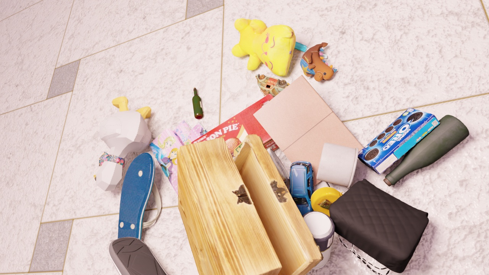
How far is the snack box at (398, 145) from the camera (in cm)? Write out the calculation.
Endpoints: (367, 166), (427, 112)
Real span: about 16.0 cm
Apparent span = sqrt((427 - 367)^2 + (166 - 112)^2) = 81 px
Focal length: about 350 px
Depth = focal length * real span / apparent span = 350 * 16.0 / 81 = 69.1 cm
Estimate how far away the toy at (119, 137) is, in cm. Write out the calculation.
Endpoints: (144, 106), (104, 190)
Real span: about 26.3 cm
Apparent span = sqrt((144 - 104)^2 + (190 - 106)^2) = 93 px
Depth = focal length * real span / apparent span = 350 * 26.3 / 93 = 99.0 cm
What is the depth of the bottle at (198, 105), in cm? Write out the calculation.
Endpoints: (195, 87), (199, 119)
Real span: about 9.1 cm
Apparent span = sqrt((199 - 195)^2 + (119 - 87)^2) = 32 px
Depth = focal length * real span / apparent span = 350 * 9.1 / 32 = 99.5 cm
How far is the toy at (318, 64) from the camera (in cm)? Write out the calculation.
Endpoints: (316, 44), (328, 80)
Real span: about 9.2 cm
Apparent span = sqrt((328 - 316)^2 + (80 - 44)^2) = 38 px
Depth = focal length * real span / apparent span = 350 * 9.2 / 38 = 84.7 cm
